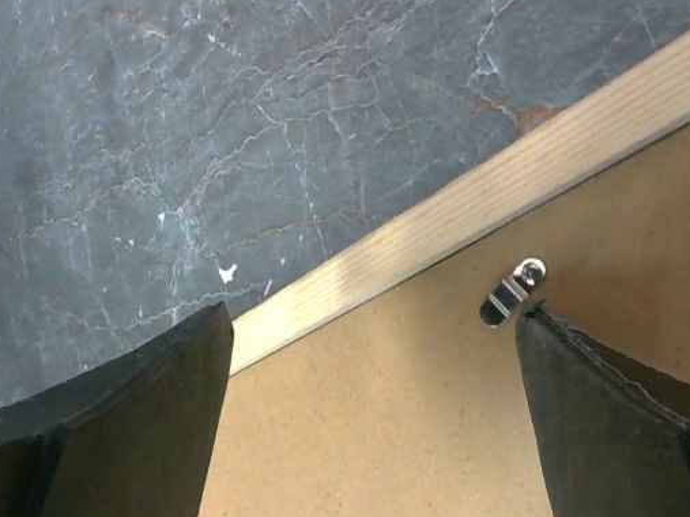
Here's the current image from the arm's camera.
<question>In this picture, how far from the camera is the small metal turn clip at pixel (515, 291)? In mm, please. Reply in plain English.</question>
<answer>Looking through the camera, the small metal turn clip at pixel (515, 291) is about 152 mm away.</answer>
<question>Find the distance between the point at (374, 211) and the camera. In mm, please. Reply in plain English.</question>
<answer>Looking through the camera, the point at (374, 211) is about 191 mm away.</answer>
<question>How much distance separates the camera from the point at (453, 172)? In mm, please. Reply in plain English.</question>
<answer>Seen from the camera, the point at (453, 172) lies at a depth of 172 mm.</answer>
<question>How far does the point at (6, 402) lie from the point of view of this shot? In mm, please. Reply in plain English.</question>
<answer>The scene depth at the point at (6, 402) is 373 mm.</answer>
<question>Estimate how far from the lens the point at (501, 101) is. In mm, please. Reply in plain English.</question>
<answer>The depth of the point at (501, 101) is 161 mm.</answer>
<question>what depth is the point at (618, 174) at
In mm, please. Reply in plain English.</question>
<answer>The distance between the camera and the point at (618, 174) comes out to 136 mm.</answer>
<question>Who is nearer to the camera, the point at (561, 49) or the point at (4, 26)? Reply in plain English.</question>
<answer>Of the point at (561, 49) and the point at (4, 26), the one in front from the camera's view is the point at (561, 49).</answer>
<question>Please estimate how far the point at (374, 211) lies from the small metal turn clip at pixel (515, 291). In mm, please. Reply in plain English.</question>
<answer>The vector from the point at (374, 211) to the small metal turn clip at pixel (515, 291) has a length of 57 mm.</answer>
